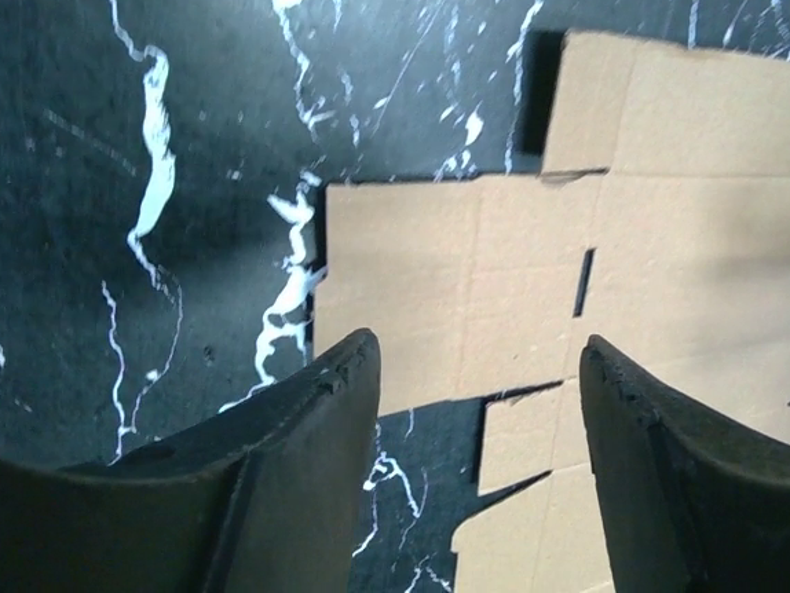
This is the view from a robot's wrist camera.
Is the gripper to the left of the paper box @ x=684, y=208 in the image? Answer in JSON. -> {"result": true}
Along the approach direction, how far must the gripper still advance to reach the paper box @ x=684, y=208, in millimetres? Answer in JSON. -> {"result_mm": 98}
